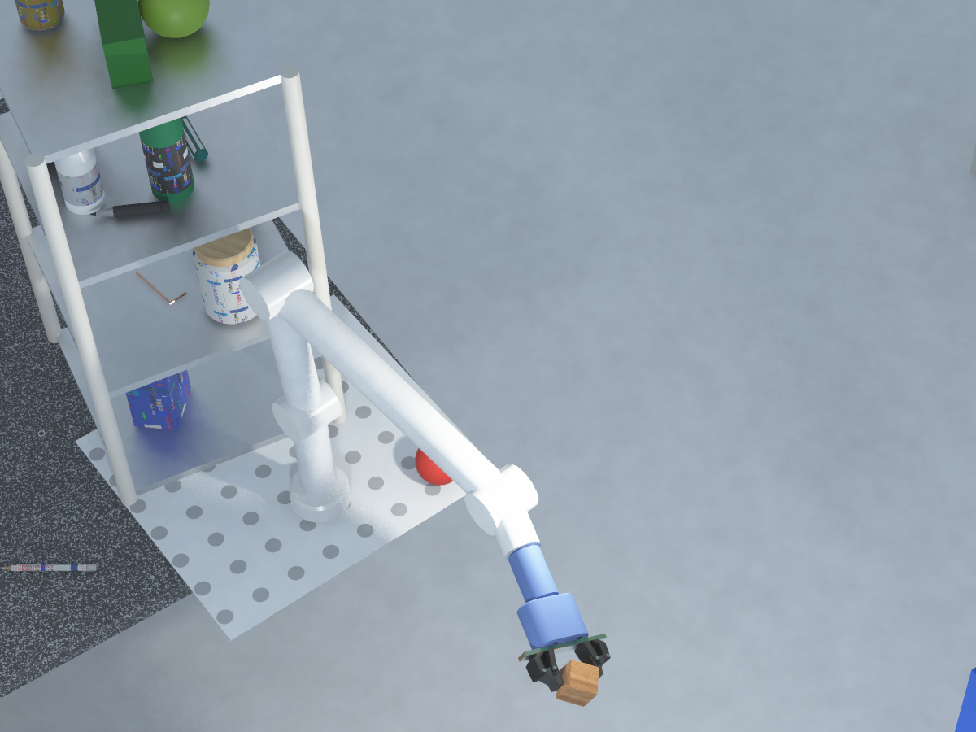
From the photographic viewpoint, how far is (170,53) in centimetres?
253.7

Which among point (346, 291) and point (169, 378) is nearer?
point (169, 378)

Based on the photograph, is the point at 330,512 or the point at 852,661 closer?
the point at 330,512

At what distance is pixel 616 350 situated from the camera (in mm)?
3909

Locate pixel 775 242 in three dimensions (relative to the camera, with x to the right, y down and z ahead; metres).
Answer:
(0.531, -0.228, 4.057)

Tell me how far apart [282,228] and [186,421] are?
382 millimetres

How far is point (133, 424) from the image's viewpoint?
9.872 feet

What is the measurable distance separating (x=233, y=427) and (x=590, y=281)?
1.17m

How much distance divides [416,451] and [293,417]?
9.61 inches

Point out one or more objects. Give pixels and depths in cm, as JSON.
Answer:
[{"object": "block", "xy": [124, 42], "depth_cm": 245.4}, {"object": "bottle", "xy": [80, 182], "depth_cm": 263.1}]

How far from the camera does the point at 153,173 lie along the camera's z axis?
264.8cm

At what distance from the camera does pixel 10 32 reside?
8.425ft

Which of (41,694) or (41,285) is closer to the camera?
(41,285)

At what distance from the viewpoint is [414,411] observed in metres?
2.61

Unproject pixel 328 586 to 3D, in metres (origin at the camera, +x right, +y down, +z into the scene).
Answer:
(-0.263, 0.364, 3.618)

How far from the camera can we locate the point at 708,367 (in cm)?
387.9

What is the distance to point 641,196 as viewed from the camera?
4141 mm

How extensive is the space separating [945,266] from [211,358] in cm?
169.5
